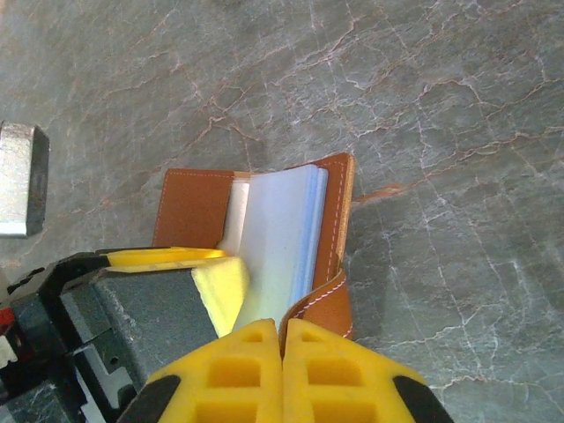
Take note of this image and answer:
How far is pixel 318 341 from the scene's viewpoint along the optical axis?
0.259ft

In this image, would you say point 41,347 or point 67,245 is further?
point 67,245

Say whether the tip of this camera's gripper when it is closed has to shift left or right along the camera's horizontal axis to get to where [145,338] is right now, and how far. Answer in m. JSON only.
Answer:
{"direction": "left", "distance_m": 0.053}

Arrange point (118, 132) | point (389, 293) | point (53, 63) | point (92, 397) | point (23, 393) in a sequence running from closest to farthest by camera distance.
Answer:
point (23, 393) < point (92, 397) < point (389, 293) < point (118, 132) < point (53, 63)

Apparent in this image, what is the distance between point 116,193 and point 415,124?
0.750ft

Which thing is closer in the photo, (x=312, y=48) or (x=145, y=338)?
(x=145, y=338)

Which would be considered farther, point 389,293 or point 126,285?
point 389,293

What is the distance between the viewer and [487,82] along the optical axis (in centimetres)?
14.5

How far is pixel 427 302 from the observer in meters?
0.14

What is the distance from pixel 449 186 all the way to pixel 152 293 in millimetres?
129

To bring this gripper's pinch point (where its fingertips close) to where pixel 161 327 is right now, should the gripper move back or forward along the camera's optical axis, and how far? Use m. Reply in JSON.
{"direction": "forward", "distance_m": 0.038}

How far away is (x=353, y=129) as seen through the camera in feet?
0.57

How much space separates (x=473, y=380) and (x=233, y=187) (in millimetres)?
146

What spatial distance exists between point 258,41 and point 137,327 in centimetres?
18.1

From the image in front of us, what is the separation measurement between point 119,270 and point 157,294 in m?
0.02

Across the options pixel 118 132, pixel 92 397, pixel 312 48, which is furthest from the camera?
pixel 118 132

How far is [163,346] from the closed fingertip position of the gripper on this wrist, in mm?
63

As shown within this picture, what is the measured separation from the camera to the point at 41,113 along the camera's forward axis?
0.37 meters

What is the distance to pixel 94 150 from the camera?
0.30 m

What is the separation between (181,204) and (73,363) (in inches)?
4.50

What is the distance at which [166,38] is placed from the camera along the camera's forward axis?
0.27 meters

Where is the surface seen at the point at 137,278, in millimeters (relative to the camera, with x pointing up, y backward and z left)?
(-26, -128, 55)

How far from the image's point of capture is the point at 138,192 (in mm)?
260

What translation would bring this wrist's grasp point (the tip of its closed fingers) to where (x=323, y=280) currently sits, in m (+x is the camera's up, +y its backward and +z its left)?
(0.006, -0.046, -0.015)

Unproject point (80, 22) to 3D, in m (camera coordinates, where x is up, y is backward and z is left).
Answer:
(0.196, -0.359, 0.216)

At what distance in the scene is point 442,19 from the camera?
16.0 centimetres

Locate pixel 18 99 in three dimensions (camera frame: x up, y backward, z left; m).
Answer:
(0.133, -0.415, 0.326)
